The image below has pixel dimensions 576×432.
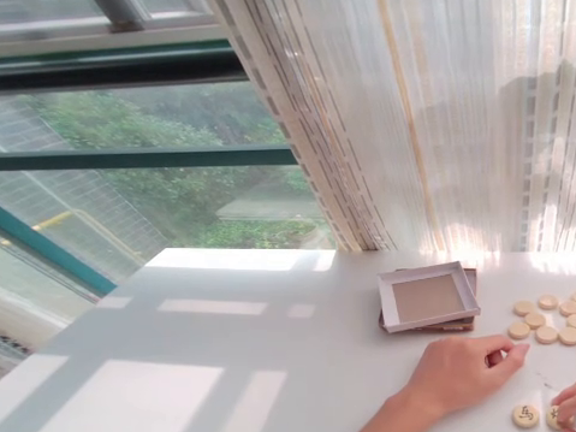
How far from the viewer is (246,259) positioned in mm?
734

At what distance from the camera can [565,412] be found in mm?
242

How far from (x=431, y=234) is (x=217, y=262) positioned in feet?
1.264

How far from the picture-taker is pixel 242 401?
442 millimetres

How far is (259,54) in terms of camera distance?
1.400 feet

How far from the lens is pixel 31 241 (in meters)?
1.250

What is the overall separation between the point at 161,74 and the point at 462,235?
18.99 inches

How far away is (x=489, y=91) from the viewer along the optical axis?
0.344 meters

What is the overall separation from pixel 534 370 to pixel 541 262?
220mm

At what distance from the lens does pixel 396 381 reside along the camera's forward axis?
37.4 centimetres

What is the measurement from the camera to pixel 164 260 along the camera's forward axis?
32.14 inches

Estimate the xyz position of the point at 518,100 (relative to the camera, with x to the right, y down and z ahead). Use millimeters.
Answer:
(221, -163, 352)

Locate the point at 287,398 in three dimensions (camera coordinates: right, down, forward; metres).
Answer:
(-0.007, 0.259, 0.418)

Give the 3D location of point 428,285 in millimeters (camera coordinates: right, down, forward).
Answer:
(171, 117, 469)

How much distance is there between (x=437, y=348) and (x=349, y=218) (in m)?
0.293

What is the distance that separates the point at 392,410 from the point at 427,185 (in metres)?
0.330

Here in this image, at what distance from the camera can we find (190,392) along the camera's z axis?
0.490m
